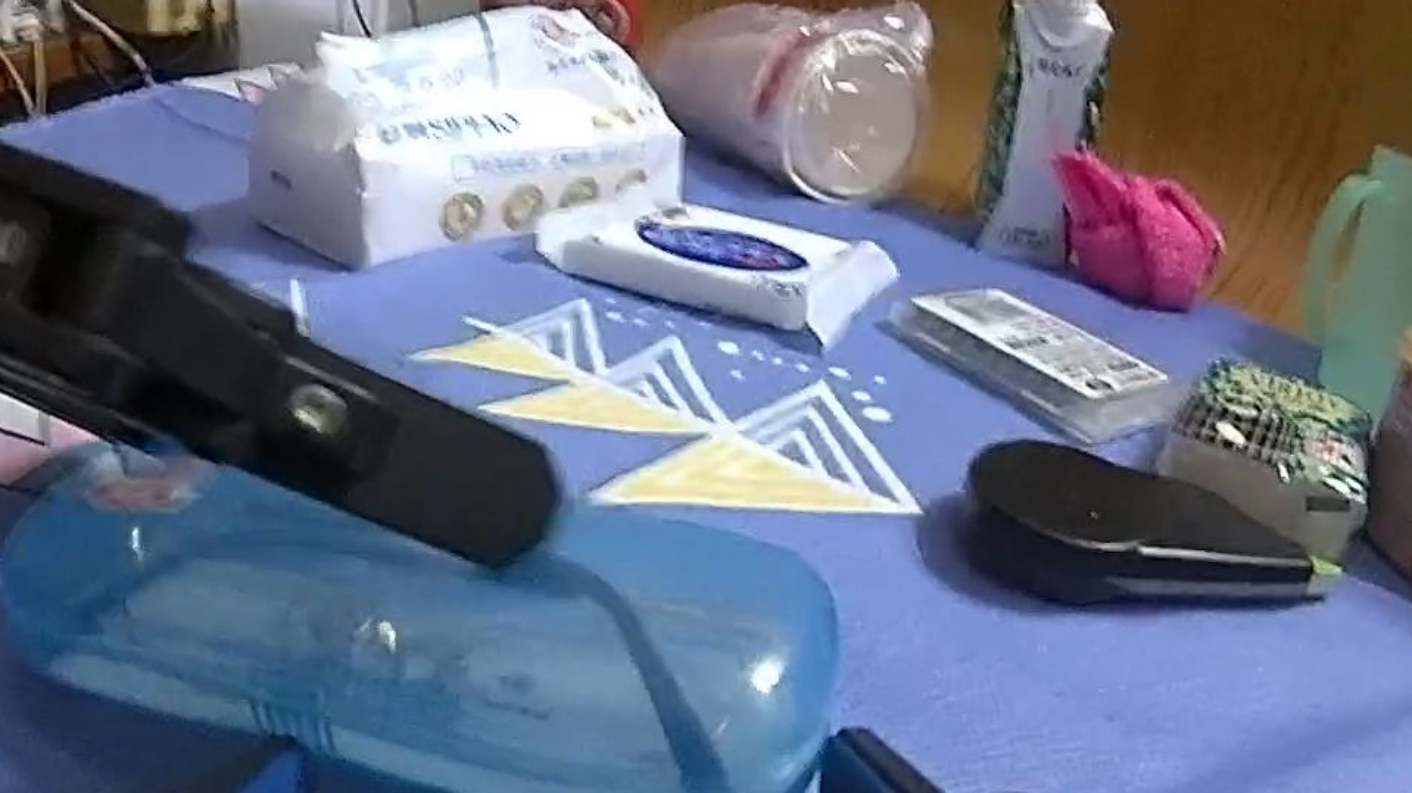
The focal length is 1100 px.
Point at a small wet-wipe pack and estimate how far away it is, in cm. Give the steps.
Pixel: (717, 262)
Opposite edges: (538, 230), (870, 300)
Span in the image = √((870 − 538)² + (300 − 230)²) = 339 px
True span ≈ 11.3 cm
Depth = focal length × true span ÷ span in the image = 1100 × 11.3 ÷ 339 = 36.7 cm
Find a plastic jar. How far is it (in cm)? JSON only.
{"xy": [798, 93], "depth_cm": 45.2}
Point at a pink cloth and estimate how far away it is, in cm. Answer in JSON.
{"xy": [1137, 225], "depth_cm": 38.9}
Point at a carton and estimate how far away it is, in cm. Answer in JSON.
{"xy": [1041, 115], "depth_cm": 41.4}
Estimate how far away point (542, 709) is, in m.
0.133
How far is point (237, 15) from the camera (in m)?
0.771
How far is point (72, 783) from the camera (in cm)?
16.0
